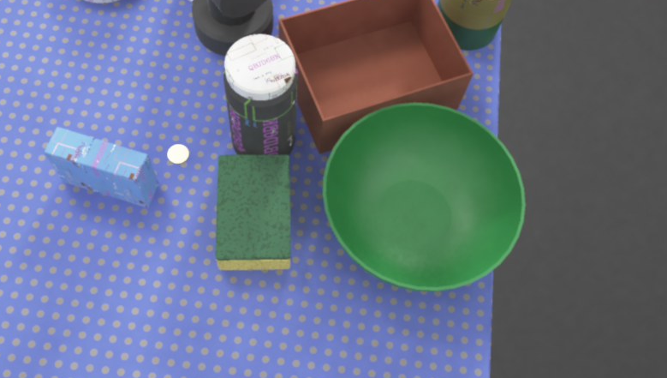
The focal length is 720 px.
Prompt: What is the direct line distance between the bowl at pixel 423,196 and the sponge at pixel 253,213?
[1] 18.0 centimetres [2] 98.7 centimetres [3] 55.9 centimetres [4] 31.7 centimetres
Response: 1

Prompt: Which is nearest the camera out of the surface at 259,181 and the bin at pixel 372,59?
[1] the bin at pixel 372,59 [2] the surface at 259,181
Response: 2

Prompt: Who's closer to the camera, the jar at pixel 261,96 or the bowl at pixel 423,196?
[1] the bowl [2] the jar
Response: 2

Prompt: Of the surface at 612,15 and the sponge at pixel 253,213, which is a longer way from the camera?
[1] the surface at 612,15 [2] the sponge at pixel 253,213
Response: 1

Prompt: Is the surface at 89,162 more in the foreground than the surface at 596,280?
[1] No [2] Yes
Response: 2

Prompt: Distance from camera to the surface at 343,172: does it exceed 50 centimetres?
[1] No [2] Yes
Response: 2

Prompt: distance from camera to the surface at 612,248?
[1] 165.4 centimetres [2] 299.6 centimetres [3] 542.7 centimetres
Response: 1

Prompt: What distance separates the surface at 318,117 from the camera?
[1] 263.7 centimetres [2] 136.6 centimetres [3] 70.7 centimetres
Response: 3

